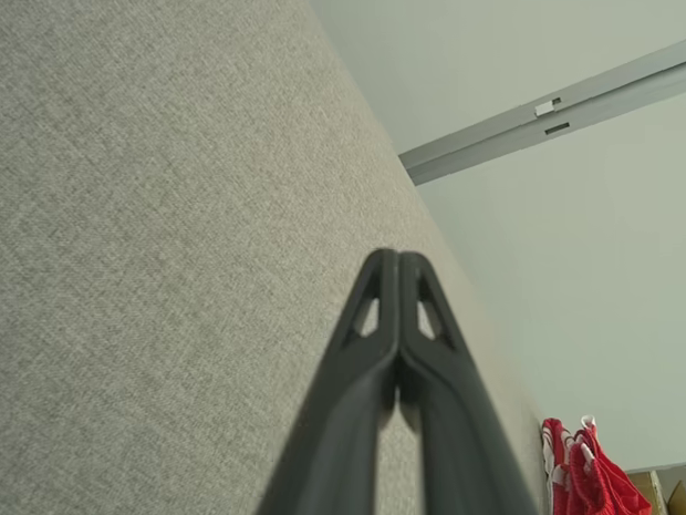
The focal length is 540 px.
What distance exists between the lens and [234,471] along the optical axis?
211 millimetres

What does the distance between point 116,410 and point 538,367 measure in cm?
108.2

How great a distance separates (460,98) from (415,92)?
0.068 meters

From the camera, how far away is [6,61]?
0.565 feet

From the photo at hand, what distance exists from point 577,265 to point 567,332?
17.5 centimetres

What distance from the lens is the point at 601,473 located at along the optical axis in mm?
533

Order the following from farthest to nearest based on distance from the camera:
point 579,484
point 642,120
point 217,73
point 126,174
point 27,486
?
1. point 642,120
2. point 579,484
3. point 217,73
4. point 126,174
5. point 27,486

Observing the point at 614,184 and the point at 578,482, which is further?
the point at 614,184

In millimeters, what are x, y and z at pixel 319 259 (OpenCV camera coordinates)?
(-12, 0, 298)

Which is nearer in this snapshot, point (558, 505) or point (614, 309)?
point (558, 505)

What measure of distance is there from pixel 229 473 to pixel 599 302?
94.6 centimetres

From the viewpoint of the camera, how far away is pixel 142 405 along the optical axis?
0.611 ft

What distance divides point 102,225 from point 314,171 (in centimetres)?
15.5

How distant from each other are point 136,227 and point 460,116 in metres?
0.681

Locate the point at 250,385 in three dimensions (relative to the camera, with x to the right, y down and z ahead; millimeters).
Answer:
(-38, 53, 229)

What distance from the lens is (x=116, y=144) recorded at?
201mm

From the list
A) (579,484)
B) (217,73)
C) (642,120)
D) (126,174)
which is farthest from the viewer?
(642,120)

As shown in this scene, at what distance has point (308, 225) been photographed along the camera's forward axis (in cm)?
29.8

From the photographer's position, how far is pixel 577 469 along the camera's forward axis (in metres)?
0.559

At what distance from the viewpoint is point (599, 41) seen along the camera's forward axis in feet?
2.291

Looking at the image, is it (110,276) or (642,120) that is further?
(642,120)

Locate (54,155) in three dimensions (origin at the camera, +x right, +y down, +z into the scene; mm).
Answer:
(-94, -34, 179)

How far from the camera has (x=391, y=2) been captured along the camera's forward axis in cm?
71.0
